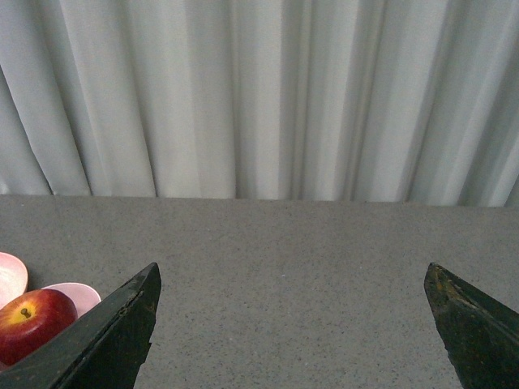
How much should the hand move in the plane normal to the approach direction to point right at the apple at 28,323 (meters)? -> Left: 0.239 m, then down: 0.199 m.
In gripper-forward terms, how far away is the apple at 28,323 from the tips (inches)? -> 5.4 in.
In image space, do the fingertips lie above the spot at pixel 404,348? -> Yes.
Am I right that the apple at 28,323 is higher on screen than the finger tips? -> No.
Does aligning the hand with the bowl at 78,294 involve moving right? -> No.
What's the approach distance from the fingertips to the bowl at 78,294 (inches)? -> 8.7 in.
